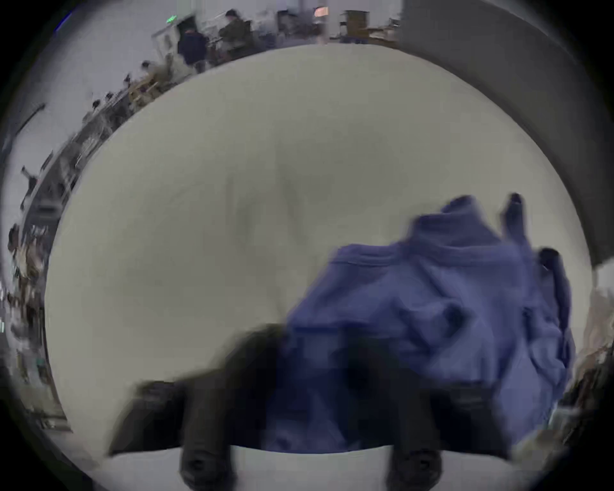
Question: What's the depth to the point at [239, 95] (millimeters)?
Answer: 262 mm

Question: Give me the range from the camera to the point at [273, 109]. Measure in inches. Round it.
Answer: 8 in

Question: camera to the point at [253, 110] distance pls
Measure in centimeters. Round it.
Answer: 22 cm

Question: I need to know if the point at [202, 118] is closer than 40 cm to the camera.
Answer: Yes

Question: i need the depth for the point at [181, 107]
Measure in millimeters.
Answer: 313 mm

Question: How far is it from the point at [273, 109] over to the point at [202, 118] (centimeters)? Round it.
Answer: 15 cm

